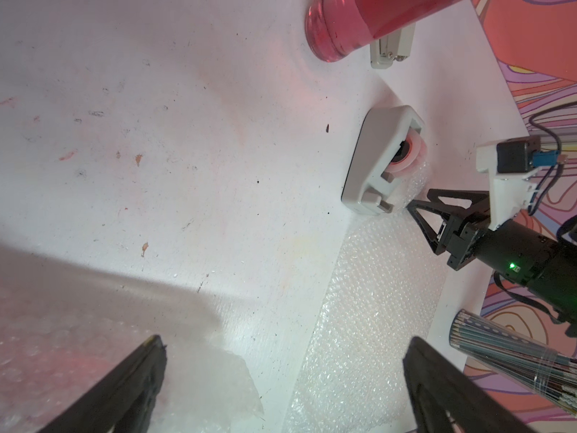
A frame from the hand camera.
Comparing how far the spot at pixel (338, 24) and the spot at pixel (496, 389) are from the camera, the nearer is the spot at pixel (338, 24).
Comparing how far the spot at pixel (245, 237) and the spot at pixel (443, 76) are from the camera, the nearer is the spot at pixel (245, 237).
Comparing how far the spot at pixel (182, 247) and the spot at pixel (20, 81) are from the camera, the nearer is the spot at pixel (20, 81).
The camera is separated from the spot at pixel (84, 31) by 14.3 centimetres.
